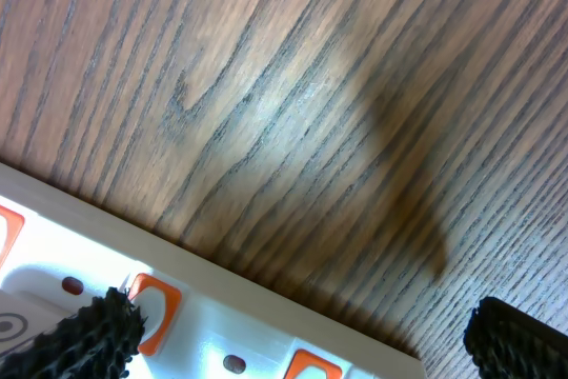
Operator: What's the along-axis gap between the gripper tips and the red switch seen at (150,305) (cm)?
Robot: 0.7
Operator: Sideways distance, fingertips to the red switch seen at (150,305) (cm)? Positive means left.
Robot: 4.9
